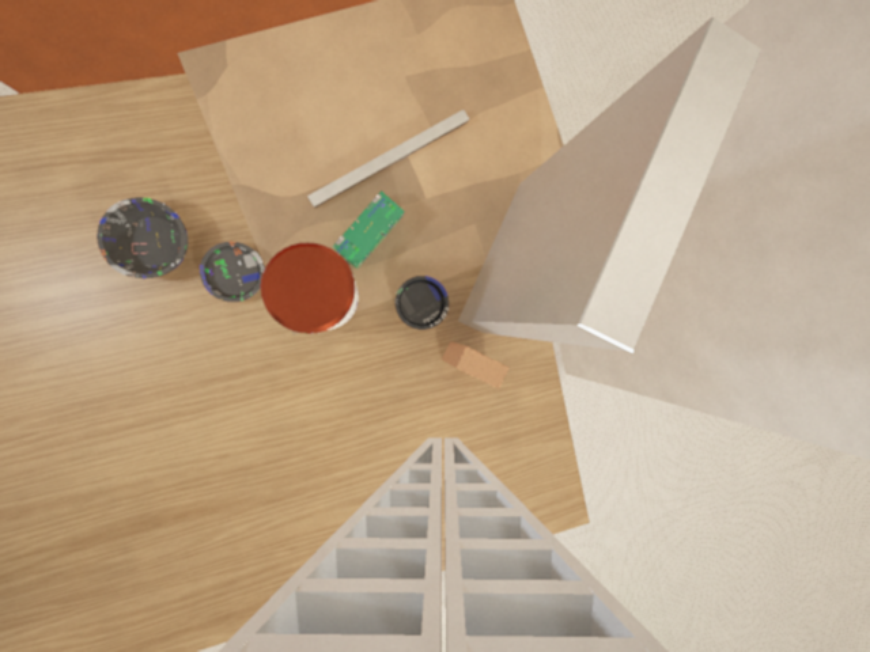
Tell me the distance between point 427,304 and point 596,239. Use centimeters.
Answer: ~23.7 cm
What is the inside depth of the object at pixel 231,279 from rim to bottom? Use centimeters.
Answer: ~0.7 cm
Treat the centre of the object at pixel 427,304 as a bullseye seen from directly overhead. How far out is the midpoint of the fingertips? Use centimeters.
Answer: ~6.7 cm
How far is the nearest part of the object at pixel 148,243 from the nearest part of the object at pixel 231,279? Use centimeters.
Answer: ~1.3 cm
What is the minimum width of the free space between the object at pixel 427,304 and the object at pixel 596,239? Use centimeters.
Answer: ~1.7 cm
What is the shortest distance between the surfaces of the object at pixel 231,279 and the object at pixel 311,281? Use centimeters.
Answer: ~2.5 cm
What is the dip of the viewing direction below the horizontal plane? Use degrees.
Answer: ~80 degrees
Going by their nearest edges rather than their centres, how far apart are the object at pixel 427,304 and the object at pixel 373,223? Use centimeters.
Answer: ~4.3 cm
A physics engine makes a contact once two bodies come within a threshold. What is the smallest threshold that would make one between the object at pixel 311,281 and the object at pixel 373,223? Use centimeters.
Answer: ~0.8 cm
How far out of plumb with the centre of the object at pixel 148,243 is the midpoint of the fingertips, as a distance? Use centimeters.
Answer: ~24.7 cm
